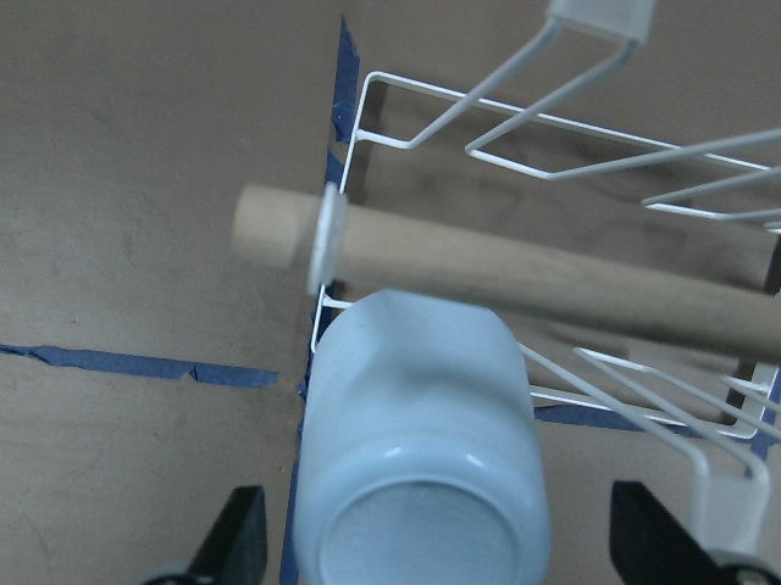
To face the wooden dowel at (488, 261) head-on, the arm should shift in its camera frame up.
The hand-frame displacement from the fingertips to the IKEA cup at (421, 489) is 0.6 centimetres left, 2.2 centimetres up and 4.1 centimetres back.
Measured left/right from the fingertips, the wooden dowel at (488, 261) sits 0.5 centimetres right.
